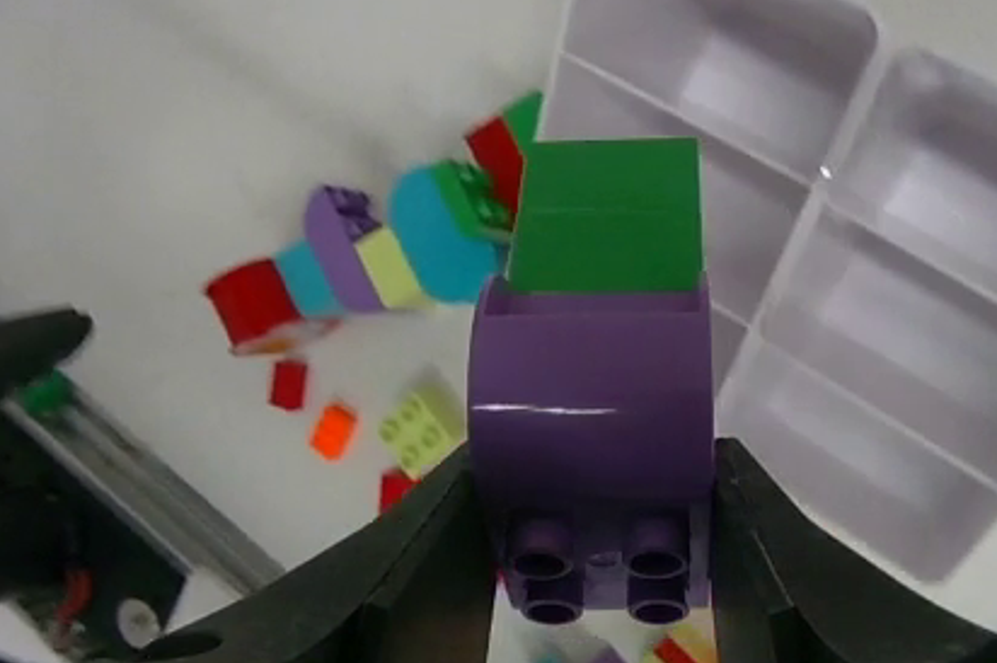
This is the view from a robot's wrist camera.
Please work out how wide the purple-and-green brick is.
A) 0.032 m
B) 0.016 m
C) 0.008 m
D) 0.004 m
A)
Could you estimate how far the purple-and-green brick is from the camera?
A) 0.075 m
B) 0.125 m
B)
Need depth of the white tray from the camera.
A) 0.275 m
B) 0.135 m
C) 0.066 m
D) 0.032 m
A)
